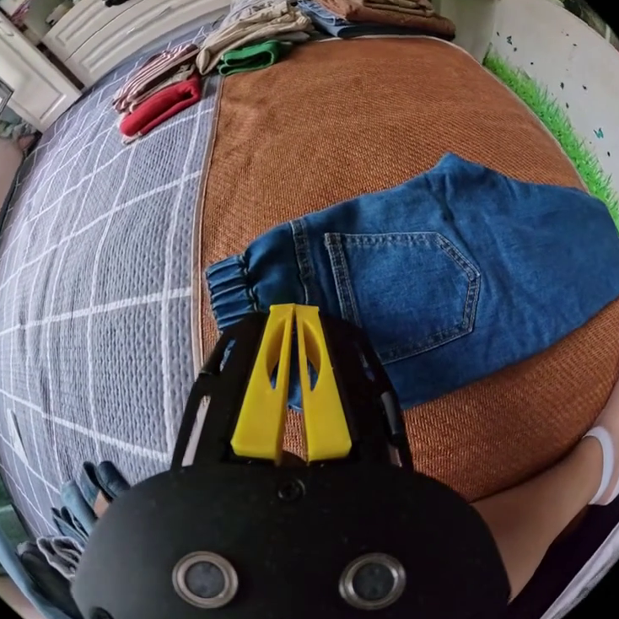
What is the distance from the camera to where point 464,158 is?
28.1cm

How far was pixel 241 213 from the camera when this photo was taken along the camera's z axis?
311mm

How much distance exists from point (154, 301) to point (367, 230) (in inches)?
11.79

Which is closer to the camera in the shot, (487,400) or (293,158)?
(487,400)

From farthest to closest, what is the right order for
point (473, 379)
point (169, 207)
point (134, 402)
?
1. point (169, 207)
2. point (134, 402)
3. point (473, 379)

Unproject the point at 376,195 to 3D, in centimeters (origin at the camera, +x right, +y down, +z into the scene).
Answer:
(7.6, -12.7, 24.1)

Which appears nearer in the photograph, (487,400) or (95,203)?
(487,400)

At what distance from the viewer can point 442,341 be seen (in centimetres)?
21.4

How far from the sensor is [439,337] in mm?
215

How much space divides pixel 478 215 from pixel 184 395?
42.7 centimetres

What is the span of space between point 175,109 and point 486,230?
27.61 inches

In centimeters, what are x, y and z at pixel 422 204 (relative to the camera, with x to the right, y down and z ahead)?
(13.0, -11.7, 23.6)

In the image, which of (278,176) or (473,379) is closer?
(473,379)

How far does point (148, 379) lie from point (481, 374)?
1.329ft

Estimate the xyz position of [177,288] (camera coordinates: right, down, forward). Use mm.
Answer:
(-183, -29, 297)

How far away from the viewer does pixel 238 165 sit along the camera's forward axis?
1.092ft

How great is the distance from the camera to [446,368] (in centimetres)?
21.0

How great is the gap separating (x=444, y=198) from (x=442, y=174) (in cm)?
3.4

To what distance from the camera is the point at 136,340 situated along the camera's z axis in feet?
0.938

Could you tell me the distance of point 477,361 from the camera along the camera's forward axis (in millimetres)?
204

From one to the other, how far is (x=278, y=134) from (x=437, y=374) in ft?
1.404

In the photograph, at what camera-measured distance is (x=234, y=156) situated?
1.121 ft

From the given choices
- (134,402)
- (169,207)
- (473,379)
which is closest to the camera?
(473,379)
